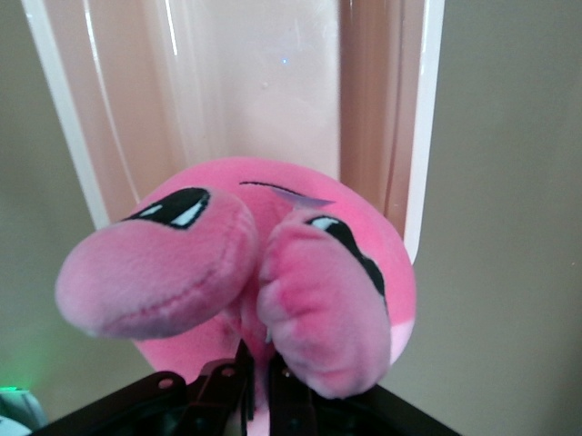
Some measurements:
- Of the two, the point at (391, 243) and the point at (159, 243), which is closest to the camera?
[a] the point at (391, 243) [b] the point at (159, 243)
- [b]
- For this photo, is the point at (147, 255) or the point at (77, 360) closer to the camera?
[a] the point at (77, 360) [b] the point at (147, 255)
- [b]
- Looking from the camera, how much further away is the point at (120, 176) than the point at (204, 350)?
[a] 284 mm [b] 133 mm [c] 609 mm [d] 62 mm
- [b]
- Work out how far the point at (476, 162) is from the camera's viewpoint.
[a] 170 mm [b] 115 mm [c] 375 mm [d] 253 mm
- [c]
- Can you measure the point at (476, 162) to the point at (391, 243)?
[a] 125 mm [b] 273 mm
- [b]
